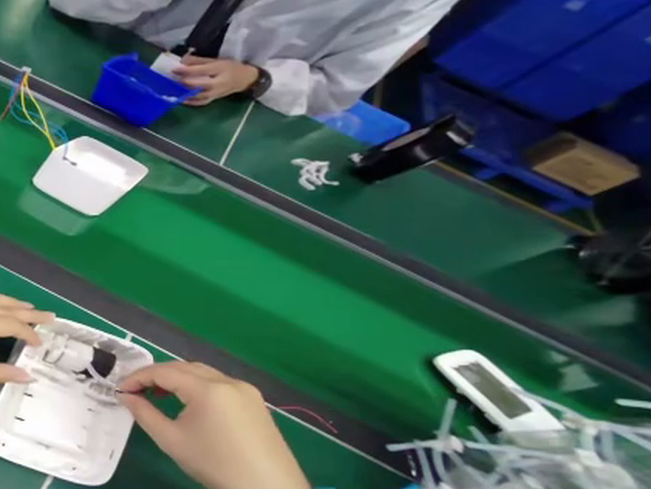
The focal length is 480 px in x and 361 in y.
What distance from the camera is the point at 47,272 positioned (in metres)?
0.393

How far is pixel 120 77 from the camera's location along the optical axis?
1.977 feet

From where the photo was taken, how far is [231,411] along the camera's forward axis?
11.41 inches

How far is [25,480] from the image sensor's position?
276 millimetres

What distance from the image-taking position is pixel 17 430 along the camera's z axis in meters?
0.281

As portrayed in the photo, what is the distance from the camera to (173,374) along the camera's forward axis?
0.304m

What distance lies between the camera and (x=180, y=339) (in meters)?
0.464

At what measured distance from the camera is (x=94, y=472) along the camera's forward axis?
0.298 metres

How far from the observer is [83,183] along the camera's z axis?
49.6cm

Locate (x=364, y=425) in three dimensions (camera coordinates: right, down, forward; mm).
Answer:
(39, 219, 562)
